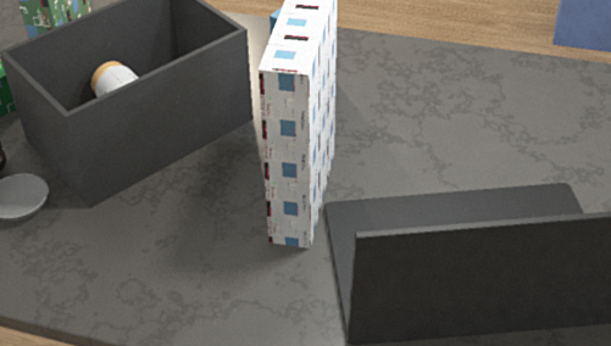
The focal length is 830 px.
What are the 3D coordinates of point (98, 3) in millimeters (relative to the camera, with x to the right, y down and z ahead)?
(-401, -330, 1577)

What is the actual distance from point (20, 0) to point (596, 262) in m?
0.95

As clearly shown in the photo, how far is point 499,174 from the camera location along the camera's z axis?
3.981 feet

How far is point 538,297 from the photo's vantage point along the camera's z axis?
954mm

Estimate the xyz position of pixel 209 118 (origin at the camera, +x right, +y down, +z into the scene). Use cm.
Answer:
(-14.6, -8.2, 124.2)

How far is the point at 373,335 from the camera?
984 millimetres

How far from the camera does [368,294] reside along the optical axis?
91.2 cm

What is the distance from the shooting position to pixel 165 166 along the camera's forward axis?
4.039 ft

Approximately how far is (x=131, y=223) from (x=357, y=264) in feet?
1.36

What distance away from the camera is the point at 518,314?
0.98m

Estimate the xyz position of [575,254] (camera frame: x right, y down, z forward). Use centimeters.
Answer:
(28.4, 8.6, 89.2)

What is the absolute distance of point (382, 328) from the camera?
97.2cm

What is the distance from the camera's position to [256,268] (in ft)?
3.57

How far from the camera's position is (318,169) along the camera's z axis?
1.10 m

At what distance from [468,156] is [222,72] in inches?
15.20

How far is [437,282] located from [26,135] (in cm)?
70.6
